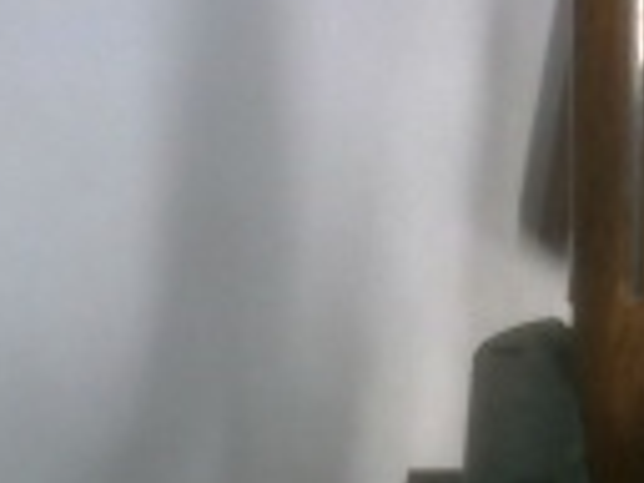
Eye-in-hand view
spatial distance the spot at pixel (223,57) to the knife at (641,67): 0.057 m
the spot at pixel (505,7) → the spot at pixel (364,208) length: 0.038 m
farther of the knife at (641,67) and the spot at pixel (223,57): The spot at pixel (223,57)
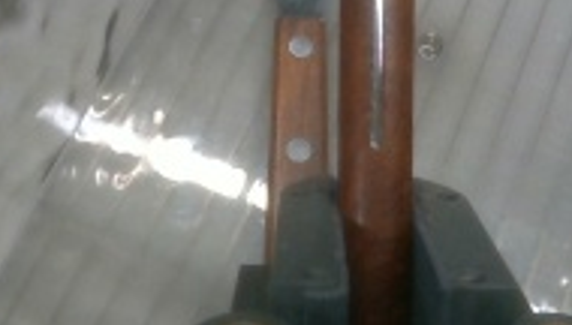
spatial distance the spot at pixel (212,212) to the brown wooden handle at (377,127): 0.086 m
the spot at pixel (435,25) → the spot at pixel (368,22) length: 0.101 m
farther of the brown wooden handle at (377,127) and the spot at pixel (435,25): The spot at pixel (435,25)
